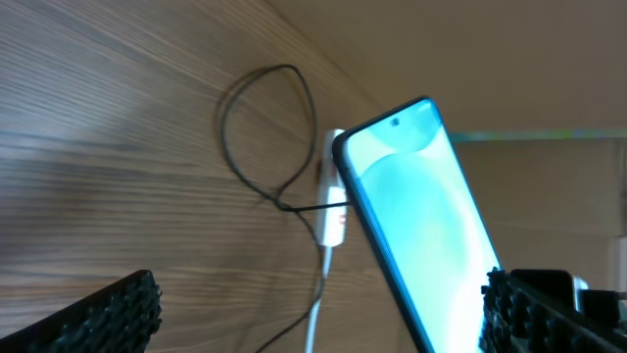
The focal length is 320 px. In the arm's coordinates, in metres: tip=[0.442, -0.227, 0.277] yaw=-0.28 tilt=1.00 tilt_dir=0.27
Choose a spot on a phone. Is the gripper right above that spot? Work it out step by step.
Phone: pixel (399, 170)
Spot straight below the gripper: (42, 213)
Gap right in the image ≈ 0.057 m
Gap up in the image ≈ 0.037 m
Image right, in the arm's axes = (cos(yaw), sin(yaw)) = (cos(-0.28), sin(-0.28)) = (0.961, -0.276)
Image up, in the arm's axes = (-sin(yaw), cos(yaw)) = (0.276, 0.961)
Move = gap right * image right + gap up * image up = 0.057 * (0.961, -0.276) + 0.037 * (0.276, 0.961) = (0.065, 0.020) m
New position = tip + move = (0.442, -0.227) + (0.065, 0.020) = (0.507, -0.207) m
Distance to move = sqrt(0.065^2 + 0.020^2) = 0.068 m
Lined up (within 0.02 m)? 0.068 >= 0.02, so no
